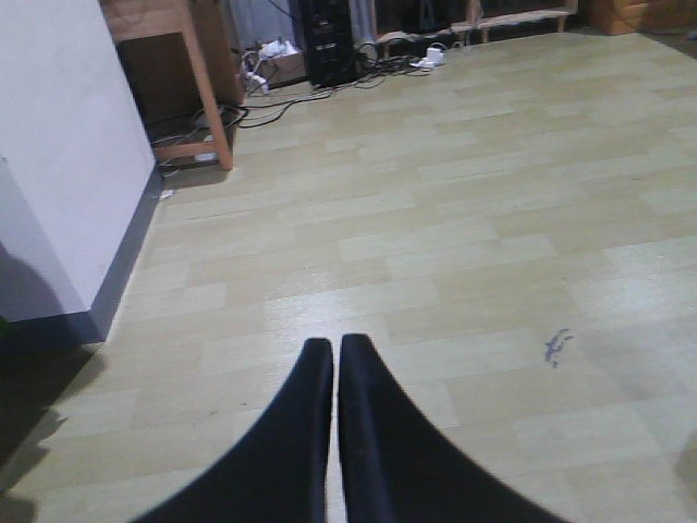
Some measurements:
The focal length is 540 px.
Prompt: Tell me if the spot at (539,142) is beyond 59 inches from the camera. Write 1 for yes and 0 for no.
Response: 1

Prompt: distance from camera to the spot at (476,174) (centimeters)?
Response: ~192.7 centimeters

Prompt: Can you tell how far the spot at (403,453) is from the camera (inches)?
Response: ~2.9 inches

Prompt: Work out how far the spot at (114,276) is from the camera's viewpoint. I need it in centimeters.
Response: ~156.5 centimeters

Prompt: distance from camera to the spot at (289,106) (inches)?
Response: ~108.4 inches

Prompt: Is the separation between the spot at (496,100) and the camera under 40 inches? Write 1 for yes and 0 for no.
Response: 0

